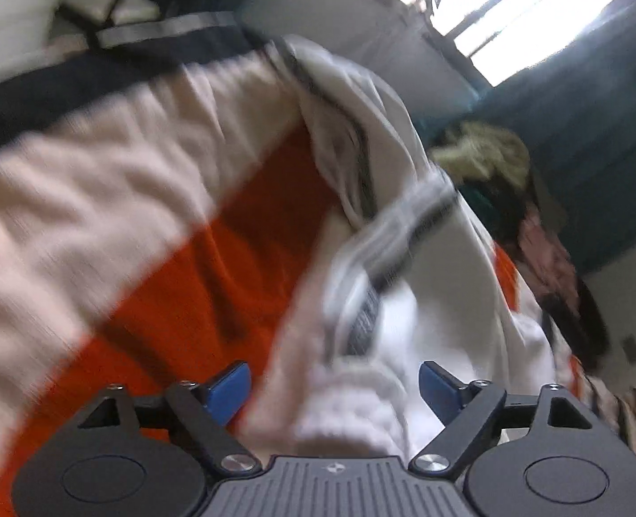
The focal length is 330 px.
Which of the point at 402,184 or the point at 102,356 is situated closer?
the point at 102,356

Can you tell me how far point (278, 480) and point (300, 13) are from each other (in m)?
1.79

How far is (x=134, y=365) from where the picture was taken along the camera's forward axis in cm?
13.6

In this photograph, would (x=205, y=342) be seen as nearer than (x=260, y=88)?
Yes

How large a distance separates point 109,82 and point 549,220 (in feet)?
5.55

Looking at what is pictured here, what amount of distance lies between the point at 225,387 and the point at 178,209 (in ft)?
0.45

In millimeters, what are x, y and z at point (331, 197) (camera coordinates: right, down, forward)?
(14, -64, 349)

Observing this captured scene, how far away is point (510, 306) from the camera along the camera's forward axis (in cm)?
56.0

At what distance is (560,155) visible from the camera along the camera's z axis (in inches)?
53.19

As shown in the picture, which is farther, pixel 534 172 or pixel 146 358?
pixel 534 172

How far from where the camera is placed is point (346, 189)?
0.36 metres

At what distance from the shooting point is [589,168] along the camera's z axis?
1334mm

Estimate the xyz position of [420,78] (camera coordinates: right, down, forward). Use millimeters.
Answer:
(482, -894, 1400)

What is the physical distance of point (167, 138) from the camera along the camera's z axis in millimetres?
230

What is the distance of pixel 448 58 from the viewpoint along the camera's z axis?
54.21 inches

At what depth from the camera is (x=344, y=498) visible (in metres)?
0.05

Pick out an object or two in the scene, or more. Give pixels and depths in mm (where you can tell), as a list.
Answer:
- white ribbed cuff [351,413]
- bed blanket [200,266]: 199 mm

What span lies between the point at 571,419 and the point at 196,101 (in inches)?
12.77
